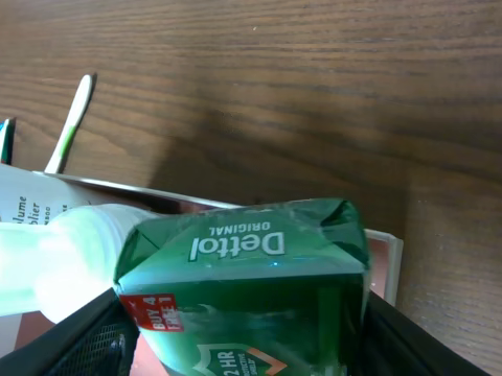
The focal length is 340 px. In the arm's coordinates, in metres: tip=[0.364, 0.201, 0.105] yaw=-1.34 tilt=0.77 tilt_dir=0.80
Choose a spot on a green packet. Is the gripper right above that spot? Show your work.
Green packet: at (241, 280)
Where the gripper would land: (238, 310)
Error right in the image ~ 0.013 m
Error up in the image ~ 0.010 m
Image right, in the arm's axes = (cos(yaw), sin(yaw)) = (cos(-1.34), sin(-1.34)) = (0.229, -0.973)
Image up, in the arm's axes = (-sin(yaw), cos(yaw)) = (0.973, 0.229)
Move = error right * image right + error up * image up = 0.013 * (0.229, -0.973) + 0.010 * (0.973, 0.229) = (0.013, -0.010) m
Goal = tip + move = (0.364, 0.201) + (0.013, -0.010) = (0.377, 0.191) m
Distance to move = sqrt(0.013**2 + (-0.010)**2) = 0.016 m
Lined up (within 0.02 m)? 0.016 < 0.02, so yes
